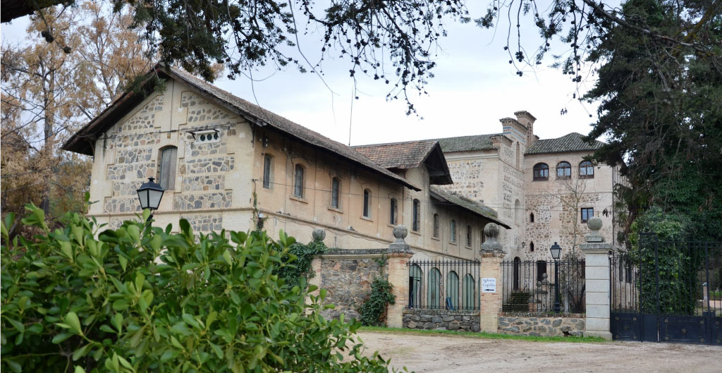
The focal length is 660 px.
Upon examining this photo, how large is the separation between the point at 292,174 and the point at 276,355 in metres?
18.7

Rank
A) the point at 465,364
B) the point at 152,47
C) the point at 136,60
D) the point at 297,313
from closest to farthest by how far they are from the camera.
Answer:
1. the point at 297,313
2. the point at 152,47
3. the point at 465,364
4. the point at 136,60

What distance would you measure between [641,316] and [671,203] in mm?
5927

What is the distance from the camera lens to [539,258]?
142 ft

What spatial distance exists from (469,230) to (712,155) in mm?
17544

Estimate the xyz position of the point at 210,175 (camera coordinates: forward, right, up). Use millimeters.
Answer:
(20531, -4672, 328)

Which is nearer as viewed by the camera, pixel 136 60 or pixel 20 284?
pixel 20 284

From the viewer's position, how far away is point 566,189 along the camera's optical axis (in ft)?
141

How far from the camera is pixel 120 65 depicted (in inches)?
1046

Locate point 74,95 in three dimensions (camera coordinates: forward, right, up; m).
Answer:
(26.19, -11.35, 3.60)

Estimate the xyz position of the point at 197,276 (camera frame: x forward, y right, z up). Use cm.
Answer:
(292, -72, -40)

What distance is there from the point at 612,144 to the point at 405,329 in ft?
33.1

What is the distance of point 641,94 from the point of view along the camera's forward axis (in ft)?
57.7

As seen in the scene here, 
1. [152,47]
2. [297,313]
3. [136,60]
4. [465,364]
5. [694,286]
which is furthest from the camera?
[136,60]

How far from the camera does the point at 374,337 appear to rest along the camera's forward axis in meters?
14.6

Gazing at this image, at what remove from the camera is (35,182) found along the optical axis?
1000 inches

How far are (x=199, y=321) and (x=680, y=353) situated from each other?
39.4 feet

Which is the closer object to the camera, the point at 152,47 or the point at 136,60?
the point at 152,47

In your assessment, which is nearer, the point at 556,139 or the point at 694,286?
the point at 694,286

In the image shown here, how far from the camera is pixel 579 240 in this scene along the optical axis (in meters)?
41.8

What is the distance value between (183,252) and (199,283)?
0.51 feet

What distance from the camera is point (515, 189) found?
42469 mm

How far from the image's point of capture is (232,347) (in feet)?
9.06
